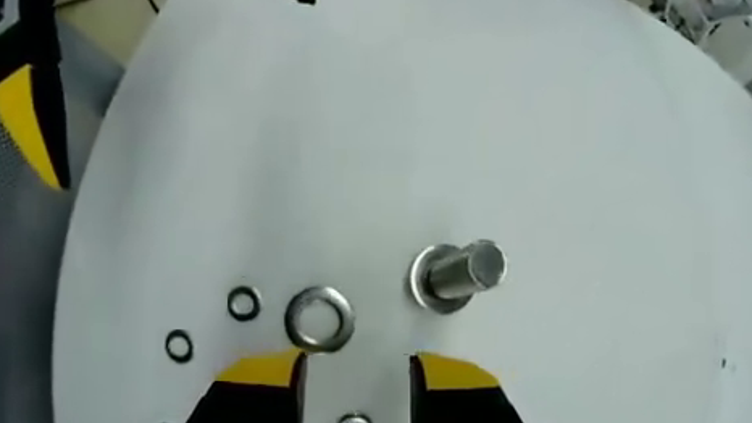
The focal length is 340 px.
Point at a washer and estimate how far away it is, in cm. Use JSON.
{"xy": [328, 296], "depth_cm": 17.3}
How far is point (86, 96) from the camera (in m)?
0.202
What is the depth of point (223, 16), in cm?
23.9
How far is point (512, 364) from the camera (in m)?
0.162
